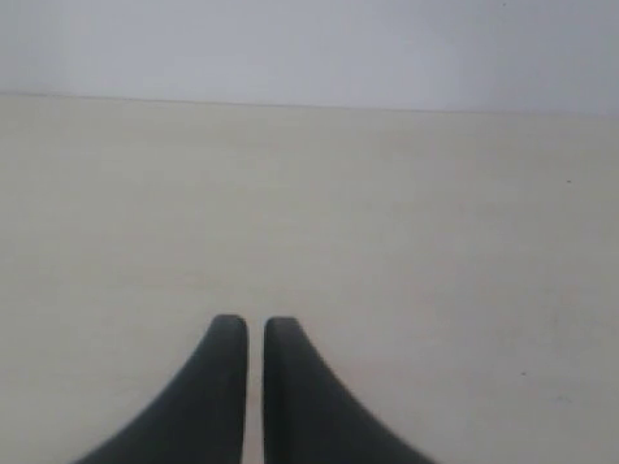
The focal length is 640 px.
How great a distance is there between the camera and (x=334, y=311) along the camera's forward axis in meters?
0.398

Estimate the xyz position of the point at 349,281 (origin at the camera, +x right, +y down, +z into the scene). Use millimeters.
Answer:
(26, 32, 422)

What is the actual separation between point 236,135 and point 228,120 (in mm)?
34

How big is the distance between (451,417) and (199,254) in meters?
0.194

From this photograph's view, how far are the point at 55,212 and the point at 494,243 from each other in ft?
1.052

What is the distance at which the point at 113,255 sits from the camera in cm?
42.9

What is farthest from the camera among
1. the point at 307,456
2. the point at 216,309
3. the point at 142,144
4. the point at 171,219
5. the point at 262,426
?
the point at 142,144

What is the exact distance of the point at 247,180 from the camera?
518mm

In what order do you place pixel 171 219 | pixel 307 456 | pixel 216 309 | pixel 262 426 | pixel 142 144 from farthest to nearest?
pixel 142 144 > pixel 171 219 > pixel 216 309 > pixel 262 426 > pixel 307 456

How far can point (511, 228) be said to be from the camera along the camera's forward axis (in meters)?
0.483

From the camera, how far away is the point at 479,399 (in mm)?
350

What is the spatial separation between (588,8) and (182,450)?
60.0 cm

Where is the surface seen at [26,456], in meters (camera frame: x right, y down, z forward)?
(-0.135, 0.107, 0.303)

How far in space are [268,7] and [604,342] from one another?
0.380m

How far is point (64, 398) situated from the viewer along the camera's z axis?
332 mm

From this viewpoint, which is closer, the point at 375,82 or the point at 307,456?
the point at 307,456

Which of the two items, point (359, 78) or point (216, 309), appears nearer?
point (216, 309)

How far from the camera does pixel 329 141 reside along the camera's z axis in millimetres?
582

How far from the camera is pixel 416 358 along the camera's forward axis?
371mm

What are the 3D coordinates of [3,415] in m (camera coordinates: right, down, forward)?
(-0.156, 0.093, 0.321)

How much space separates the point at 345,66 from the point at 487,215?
204 millimetres

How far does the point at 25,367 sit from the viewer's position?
347 mm

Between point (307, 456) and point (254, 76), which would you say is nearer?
point (307, 456)
